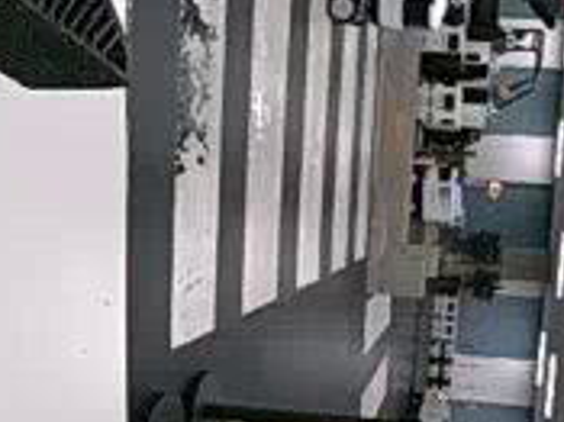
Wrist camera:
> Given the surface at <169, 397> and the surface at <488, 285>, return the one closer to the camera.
the surface at <169, 397>
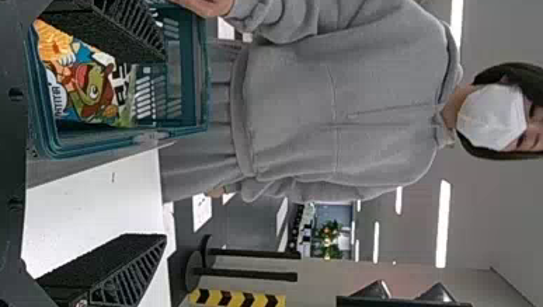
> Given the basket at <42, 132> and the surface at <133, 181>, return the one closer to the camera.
the basket at <42, 132>
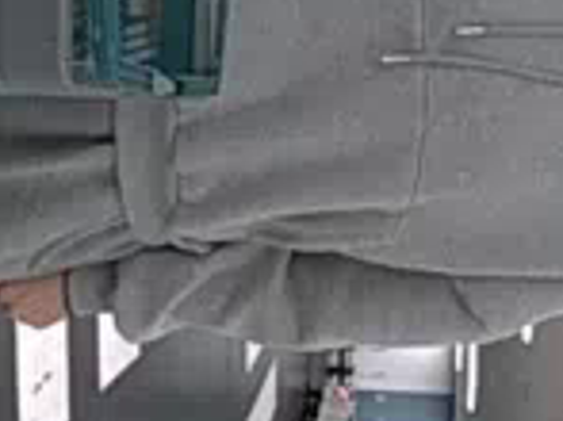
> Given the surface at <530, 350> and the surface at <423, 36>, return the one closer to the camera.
the surface at <423, 36>
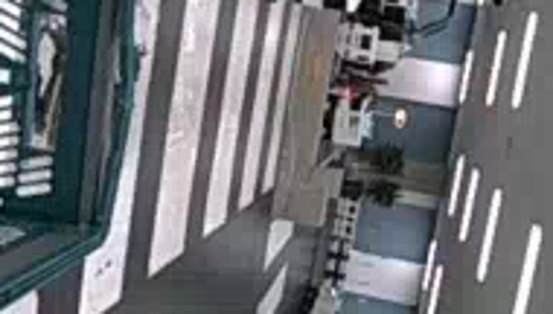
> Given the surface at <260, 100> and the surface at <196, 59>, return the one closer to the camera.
the surface at <196, 59>
